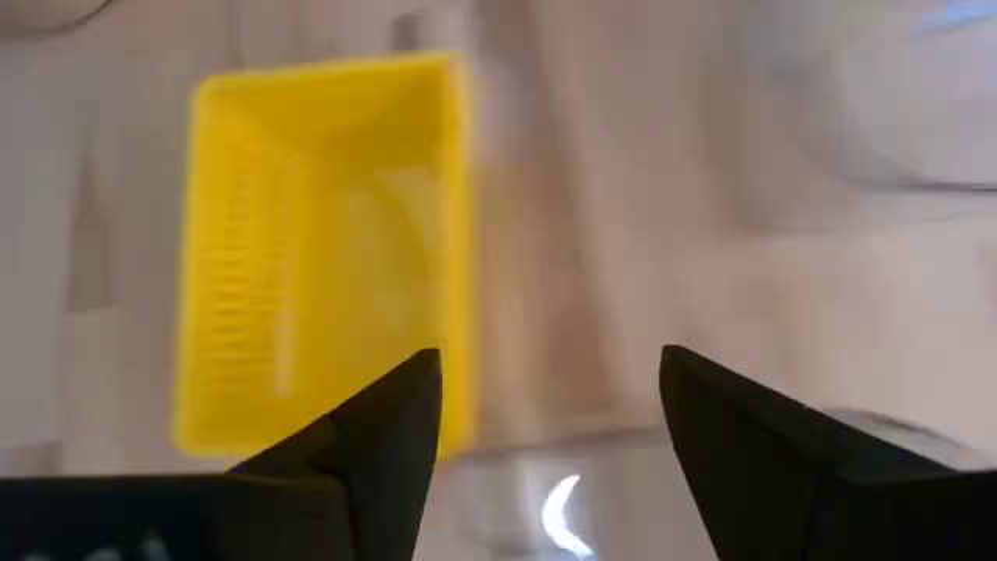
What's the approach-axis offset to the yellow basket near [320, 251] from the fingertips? 0.156m
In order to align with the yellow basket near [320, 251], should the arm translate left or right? Left
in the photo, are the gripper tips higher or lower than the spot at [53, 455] Higher
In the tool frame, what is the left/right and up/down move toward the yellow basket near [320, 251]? 0.110m to the left and 0.023m down
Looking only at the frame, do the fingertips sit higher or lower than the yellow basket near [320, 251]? Lower
